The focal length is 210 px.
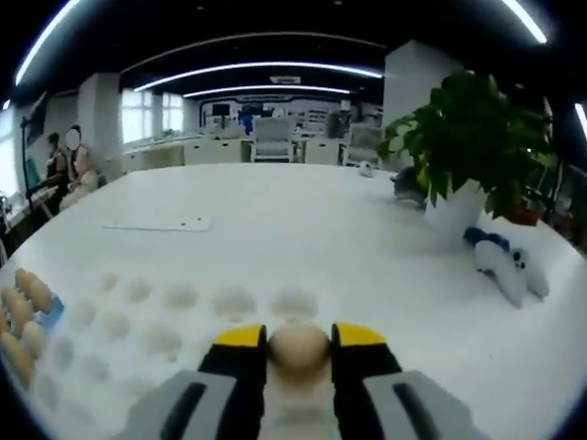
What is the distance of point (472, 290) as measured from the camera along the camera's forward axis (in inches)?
7.74

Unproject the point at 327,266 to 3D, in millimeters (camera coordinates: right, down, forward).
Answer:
(42, 59, 255)

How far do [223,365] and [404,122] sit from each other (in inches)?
20.21

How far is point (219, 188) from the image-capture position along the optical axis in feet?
1.811

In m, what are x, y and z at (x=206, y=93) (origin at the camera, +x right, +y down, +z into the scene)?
(-2.733, -3.946, 5.231)

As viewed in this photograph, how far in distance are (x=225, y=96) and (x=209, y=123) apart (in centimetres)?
98.2

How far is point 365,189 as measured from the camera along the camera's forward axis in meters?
0.590

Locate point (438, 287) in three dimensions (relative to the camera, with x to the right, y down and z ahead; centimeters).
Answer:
(18.6, 8.5, 21.1)

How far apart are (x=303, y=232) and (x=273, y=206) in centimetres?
12.8

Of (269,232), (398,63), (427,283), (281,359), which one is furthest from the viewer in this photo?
(398,63)

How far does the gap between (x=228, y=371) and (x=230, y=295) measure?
15.1cm

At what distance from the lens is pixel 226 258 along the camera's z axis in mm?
263

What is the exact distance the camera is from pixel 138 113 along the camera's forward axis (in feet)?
12.675

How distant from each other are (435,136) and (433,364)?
30.9 centimetres

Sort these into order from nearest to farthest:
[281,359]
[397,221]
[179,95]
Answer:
[281,359], [397,221], [179,95]

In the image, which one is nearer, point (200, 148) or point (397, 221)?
point (397, 221)

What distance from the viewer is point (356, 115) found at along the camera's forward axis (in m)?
5.336

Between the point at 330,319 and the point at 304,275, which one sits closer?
the point at 330,319

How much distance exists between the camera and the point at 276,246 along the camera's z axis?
0.294 m

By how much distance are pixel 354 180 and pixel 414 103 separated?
247.3cm

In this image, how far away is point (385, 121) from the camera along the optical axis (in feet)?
9.681

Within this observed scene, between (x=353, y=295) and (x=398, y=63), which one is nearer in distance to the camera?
(x=353, y=295)

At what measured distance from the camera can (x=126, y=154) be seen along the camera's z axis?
233.4 cm
